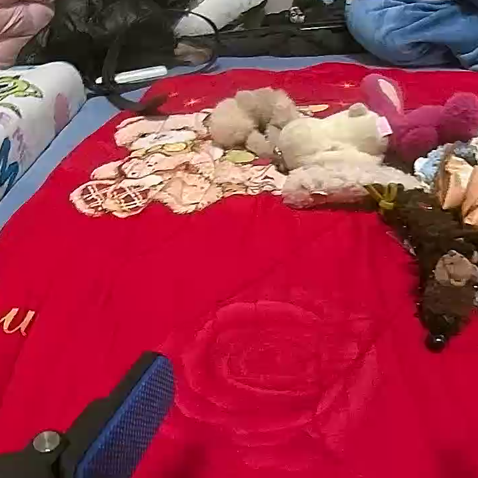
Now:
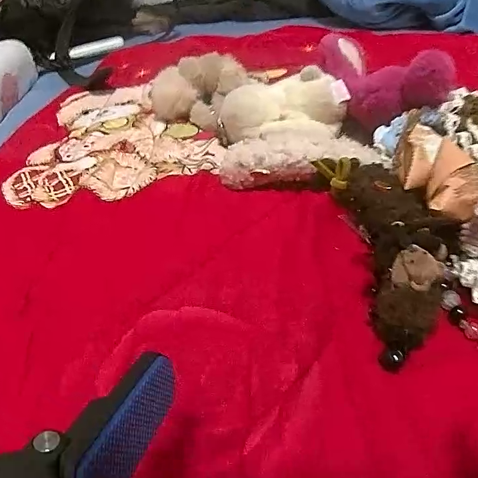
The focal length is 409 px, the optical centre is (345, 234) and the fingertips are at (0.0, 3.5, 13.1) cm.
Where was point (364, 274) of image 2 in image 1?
[410, 278]
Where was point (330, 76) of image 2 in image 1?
[374, 113]
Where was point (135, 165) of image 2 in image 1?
[201, 184]
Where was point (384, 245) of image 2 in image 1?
[428, 252]
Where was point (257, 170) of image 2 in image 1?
[317, 192]
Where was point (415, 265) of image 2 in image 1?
[454, 266]
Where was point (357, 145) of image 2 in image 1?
[400, 173]
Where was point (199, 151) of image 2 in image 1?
[258, 174]
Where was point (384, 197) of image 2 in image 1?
[426, 215]
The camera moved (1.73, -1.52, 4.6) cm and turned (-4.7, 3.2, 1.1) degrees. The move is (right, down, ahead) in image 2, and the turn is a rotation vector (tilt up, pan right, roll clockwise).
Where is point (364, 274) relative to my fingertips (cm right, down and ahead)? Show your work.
Match in image 1: (410, 278)
Lens distortion: small
With the camera's turn undone = (410, 278) rotated by (4.7, -3.2, -1.1) degrees = (387, 243)
Parallax in y = 243 - 274 = -31 px
Pixels from centre = 243 - 234 = 9 px
Depth = (focal length * move down - pixels from centre * move ahead) / parallax = (409 * (-1.52) - 9 * 4.6) / (-31) = (-621.68 - 41.4) / (-31) = -663.08 / (-31) = 21.4 cm
Right of the camera = (x - centre x) * depth / focal length = (364 - 345) * 21.4 / 409 = 1.0 cm
Down from the camera = (y - centre y) * depth / focal length = (274 - 234) * 21.4 / 409 = 2.1 cm
Offset = (right, down, depth) - fingertips = (1.0, 2.1, 21.4) - (0.0, 3.5, 13.1) = (1.0, -1.4, 8.3) cm
Would the fingertips close on that exact spot? no
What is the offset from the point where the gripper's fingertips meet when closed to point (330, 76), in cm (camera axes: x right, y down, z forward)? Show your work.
Match in image 1: (374, 113)
Lens distortion: too large to triangulate
Depth ≈ 32.8 cm
Right of the camera ≈ -1.3 cm
Down from the camera ≈ -13.4 cm
Offset = (right, down, depth) - fingertips = (-1.3, -13.4, 32.8) - (0.0, 3.5, 13.1) = (-1.3, -16.9, 19.7) cm
Would the fingertips close on that exact spot? no
